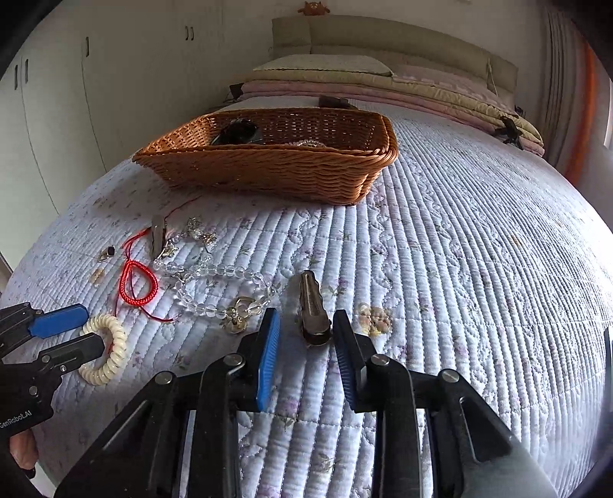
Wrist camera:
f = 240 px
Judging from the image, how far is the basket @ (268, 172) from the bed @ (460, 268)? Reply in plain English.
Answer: The actual distance between the basket @ (268, 172) and the bed @ (460, 268) is close to 181 mm.
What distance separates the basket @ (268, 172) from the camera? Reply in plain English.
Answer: The distance between the lens and the basket @ (268, 172) is 195 mm.
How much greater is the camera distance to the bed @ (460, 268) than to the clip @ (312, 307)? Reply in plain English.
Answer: Measured from the camera, the bed @ (460, 268) sits behind the clip @ (312, 307) by 29 mm.
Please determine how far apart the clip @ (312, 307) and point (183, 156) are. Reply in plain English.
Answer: Straight-line distance, the clip @ (312, 307) to point (183, 156): 175 mm.
